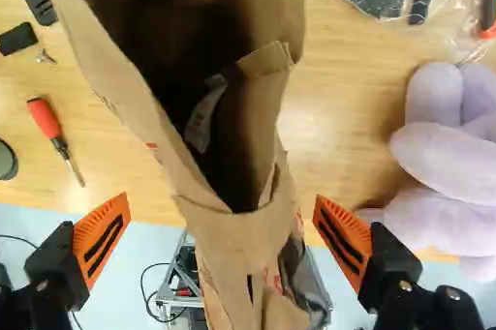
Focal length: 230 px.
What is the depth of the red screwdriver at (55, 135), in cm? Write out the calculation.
Actual span: about 16.9 cm
Edges: (34, 99), (84, 186)
Apparent span = sqrt((84 - 34)^2 + (186 - 99)^2) = 100 px
Distance from the camera = focal length * actual span / apparent span = 230 * 16.9 / 100 = 38.9 cm
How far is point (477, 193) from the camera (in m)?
0.230
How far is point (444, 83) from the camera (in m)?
0.286
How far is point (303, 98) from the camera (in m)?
0.348
